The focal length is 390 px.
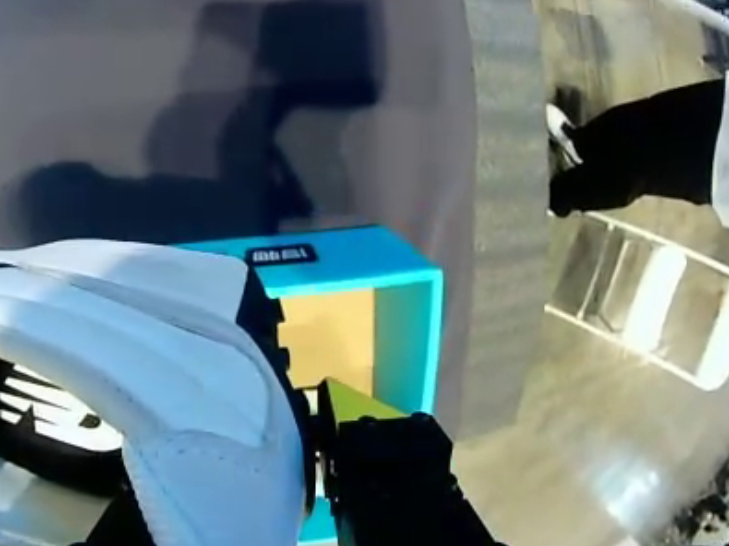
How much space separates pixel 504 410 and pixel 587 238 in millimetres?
1262

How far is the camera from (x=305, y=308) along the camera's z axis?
15.50 inches

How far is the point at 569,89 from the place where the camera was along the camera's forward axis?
127.8 centimetres

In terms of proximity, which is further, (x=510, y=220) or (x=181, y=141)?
(x=510, y=220)

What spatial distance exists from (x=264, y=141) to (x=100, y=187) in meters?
0.169

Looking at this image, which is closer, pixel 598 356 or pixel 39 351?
pixel 39 351

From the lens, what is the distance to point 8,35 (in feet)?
0.714

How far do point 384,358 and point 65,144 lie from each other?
0.391m

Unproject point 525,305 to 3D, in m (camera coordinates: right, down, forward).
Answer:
(0.212, 0.046, 0.482)

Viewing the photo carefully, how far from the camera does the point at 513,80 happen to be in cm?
38.8

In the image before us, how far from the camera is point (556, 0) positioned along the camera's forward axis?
1.160m

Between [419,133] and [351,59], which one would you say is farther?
[419,133]

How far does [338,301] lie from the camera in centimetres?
40.1

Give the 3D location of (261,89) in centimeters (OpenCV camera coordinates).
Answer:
(-9.1, -16.9, 32.1)

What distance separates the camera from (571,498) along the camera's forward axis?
2.323 m

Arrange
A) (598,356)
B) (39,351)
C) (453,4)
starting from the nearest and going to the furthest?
(39,351) < (453,4) < (598,356)

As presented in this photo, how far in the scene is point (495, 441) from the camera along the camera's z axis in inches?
67.92

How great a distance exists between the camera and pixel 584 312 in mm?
1448

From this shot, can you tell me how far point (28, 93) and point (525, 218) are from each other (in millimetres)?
572

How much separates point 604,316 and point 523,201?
161.0 centimetres

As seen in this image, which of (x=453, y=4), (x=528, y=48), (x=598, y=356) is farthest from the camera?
(x=598, y=356)

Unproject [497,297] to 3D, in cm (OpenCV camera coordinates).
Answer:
(16.5, 3.3, 46.5)

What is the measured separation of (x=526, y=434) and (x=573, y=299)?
2.419 feet
